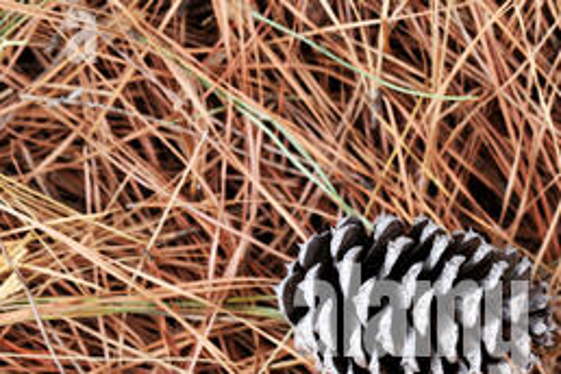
How far does the camera sit from the pine cone @ (414, 305)?
Looks like 403 mm.
